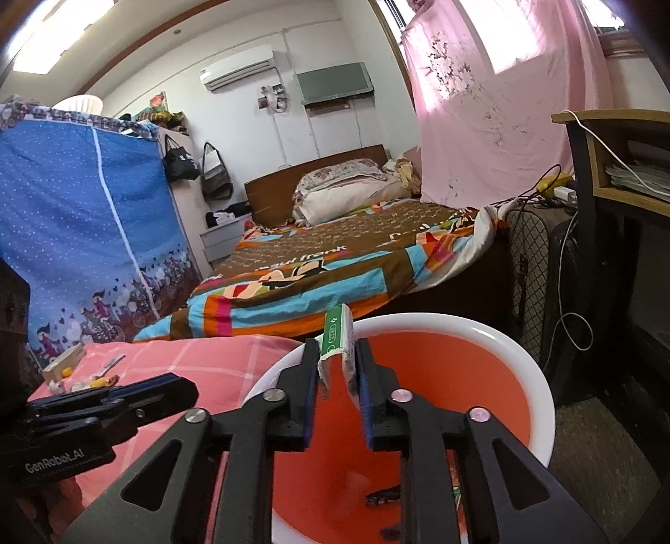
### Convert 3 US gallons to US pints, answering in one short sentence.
Three US gallons is 24 US pints.

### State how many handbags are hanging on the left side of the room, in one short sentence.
There are two handbags hanging there.

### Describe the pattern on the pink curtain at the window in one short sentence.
It has a printed pattern of flowering branches.

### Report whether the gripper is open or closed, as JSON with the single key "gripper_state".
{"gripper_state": "closed"}

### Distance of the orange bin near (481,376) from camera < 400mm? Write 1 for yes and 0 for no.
1

